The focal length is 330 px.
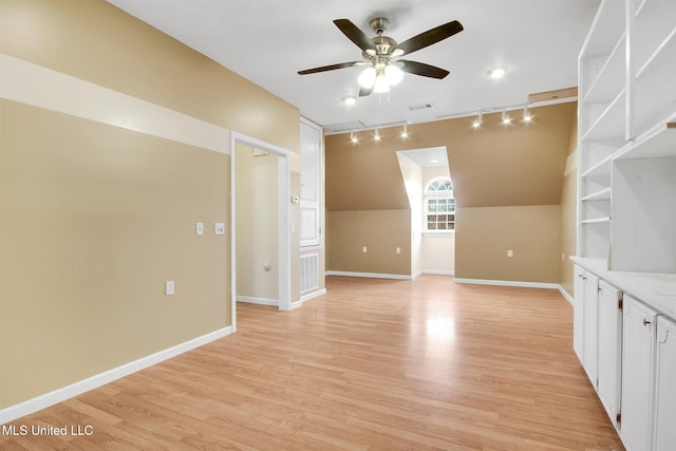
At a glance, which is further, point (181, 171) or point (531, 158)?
point (531, 158)

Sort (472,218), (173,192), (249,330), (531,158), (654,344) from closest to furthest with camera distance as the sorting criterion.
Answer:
(654,344) < (173,192) < (249,330) < (531,158) < (472,218)

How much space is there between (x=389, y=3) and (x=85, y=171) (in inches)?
98.7

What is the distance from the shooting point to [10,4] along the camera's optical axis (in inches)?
78.5

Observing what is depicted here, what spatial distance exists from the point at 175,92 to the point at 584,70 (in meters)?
3.55

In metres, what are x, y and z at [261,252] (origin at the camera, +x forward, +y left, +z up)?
(4.94, 1.13, -0.41)

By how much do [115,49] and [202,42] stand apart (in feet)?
2.45

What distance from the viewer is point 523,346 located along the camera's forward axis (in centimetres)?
320

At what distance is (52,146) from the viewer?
2174mm

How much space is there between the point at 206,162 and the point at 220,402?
2159mm

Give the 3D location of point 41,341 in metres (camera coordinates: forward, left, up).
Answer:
(2.12, 1.88, -0.74)

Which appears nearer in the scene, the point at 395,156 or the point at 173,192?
the point at 173,192

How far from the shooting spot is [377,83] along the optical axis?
2791 mm

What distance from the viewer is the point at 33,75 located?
2.10m

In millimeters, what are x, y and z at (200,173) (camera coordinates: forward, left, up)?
(3225, 1328, 499)

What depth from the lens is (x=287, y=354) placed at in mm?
3047

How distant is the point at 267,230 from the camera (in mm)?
4871

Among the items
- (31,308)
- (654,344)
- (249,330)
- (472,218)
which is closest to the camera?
(654,344)

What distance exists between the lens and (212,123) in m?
3.35

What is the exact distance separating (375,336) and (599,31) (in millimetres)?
3206

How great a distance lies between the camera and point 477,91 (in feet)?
13.6

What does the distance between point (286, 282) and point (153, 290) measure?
6.52ft
